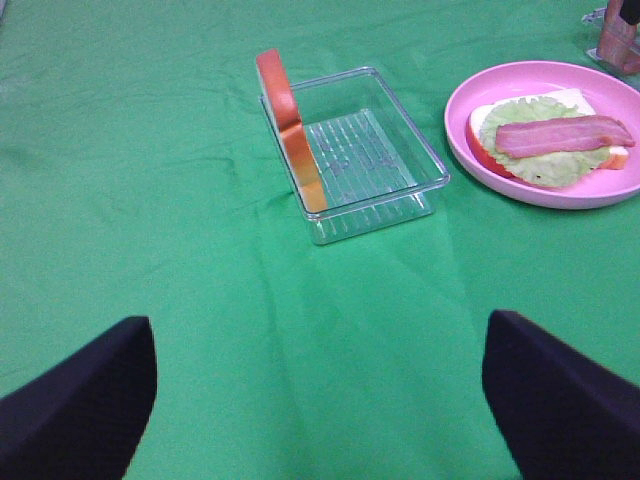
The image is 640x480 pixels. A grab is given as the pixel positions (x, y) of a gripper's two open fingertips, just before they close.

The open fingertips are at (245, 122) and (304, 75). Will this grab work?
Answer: Yes

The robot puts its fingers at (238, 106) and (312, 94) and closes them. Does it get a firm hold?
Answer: Yes

